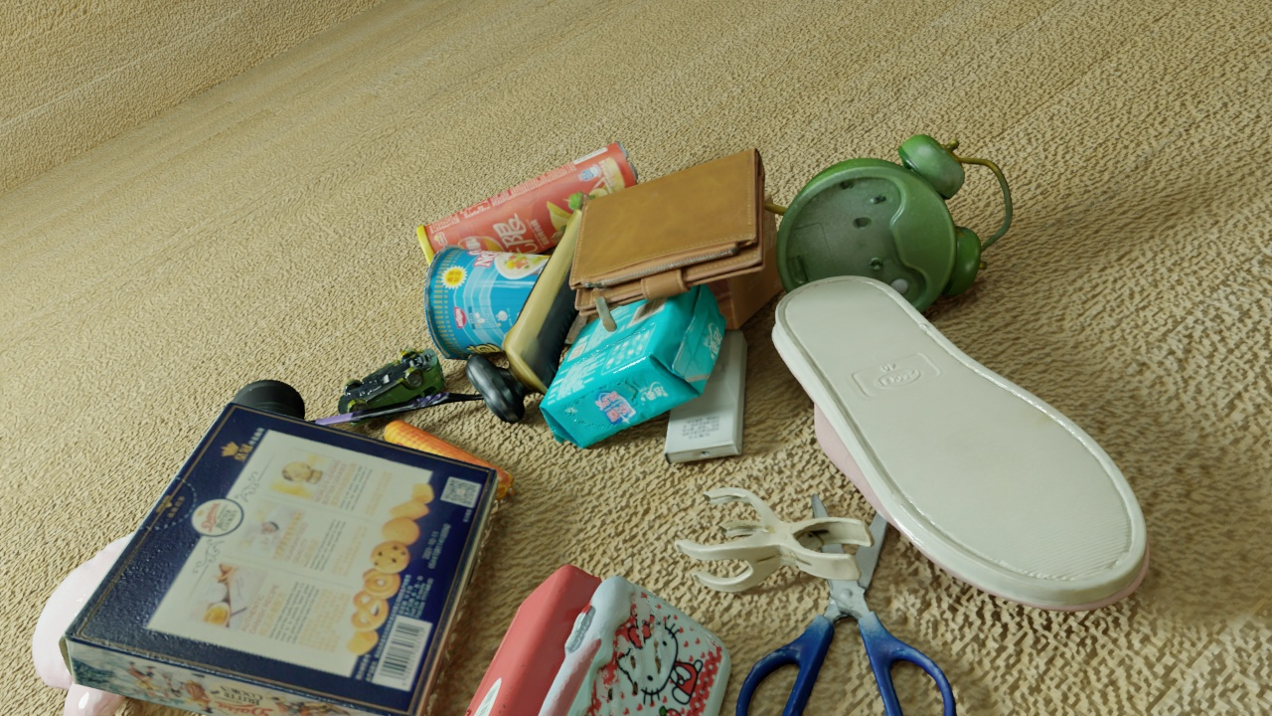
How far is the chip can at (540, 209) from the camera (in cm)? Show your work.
Edge pixels: (428, 261), (634, 172)
True size across the line of sight ≈ 21.8 cm
Size in the image = sqrt((634 - 428)^2 + (261 - 172)^2) = 224 px
Focal length ≈ 910 px
Distance = focal length * true size / size in the image = 910 * 21.8 / 224 = 88.6 cm
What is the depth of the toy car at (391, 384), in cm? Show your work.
Edge pixels: (339, 398), (442, 367)
True size across the line of sight ≈ 8.9 cm
Size in the image = sqrt((442 - 339)^2 + (398 - 367)^2) = 108 px
Distance = focal length * true size / size in the image = 910 * 8.9 / 108 = 75.0 cm
